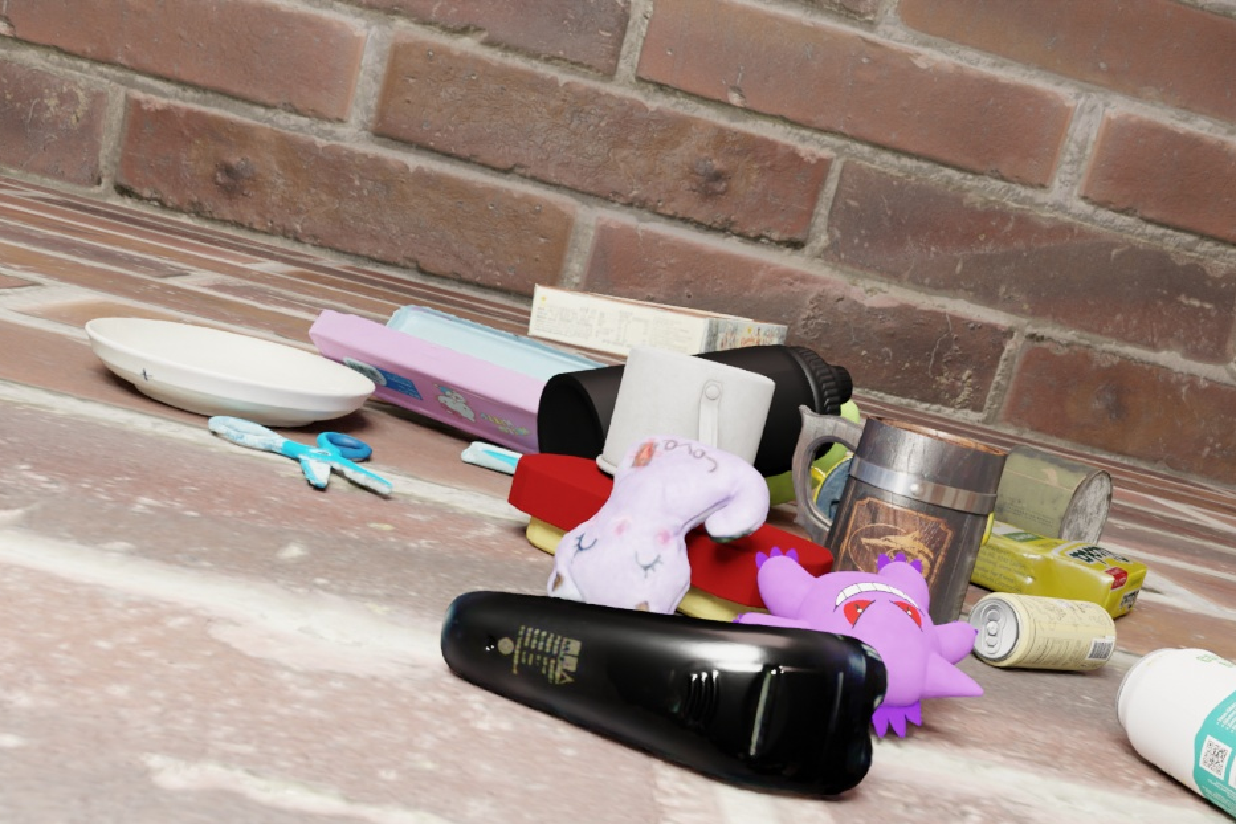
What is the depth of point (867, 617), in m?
0.472
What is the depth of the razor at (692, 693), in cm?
41.8
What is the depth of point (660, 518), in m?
0.525
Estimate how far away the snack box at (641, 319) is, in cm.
90.8
